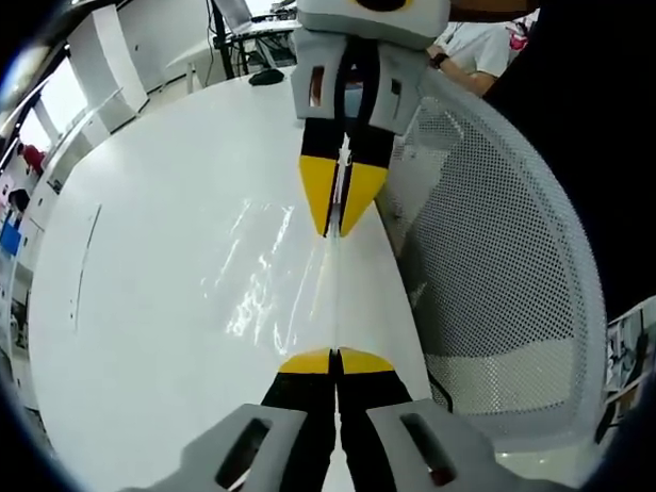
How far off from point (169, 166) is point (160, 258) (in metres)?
0.207

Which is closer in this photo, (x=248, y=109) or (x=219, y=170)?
(x=219, y=170)

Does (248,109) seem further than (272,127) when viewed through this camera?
Yes

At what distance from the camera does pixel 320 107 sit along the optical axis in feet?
0.364

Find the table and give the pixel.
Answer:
(144, 339)

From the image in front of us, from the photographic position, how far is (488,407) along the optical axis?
140 mm

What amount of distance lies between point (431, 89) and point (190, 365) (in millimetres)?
437

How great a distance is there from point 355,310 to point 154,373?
26.3 centimetres

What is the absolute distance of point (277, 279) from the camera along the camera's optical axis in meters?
0.242

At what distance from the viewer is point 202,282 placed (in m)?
0.242

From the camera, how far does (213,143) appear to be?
36.5 cm

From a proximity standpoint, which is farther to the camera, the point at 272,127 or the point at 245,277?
the point at 272,127

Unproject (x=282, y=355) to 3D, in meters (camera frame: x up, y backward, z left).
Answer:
(-0.109, -0.206, 0.045)

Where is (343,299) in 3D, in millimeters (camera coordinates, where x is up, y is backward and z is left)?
(-55, -230, -16)

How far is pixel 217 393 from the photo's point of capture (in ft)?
0.603

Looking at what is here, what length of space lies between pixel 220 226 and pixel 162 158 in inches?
11.14

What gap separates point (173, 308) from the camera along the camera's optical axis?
227 millimetres

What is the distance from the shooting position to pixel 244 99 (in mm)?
445

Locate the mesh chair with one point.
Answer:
(506, 264)

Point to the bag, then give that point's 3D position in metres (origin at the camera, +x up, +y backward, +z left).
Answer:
(269,275), at (-0.032, -0.245, 0.064)
